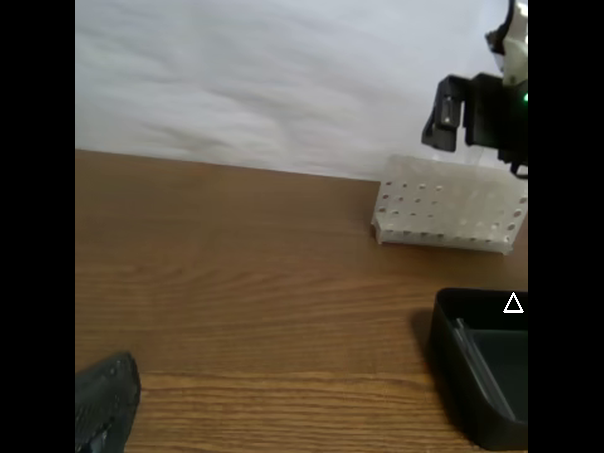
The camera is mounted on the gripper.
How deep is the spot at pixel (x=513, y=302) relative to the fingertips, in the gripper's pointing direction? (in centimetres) Something like 24.0 centimetres.
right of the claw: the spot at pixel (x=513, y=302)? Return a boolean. True
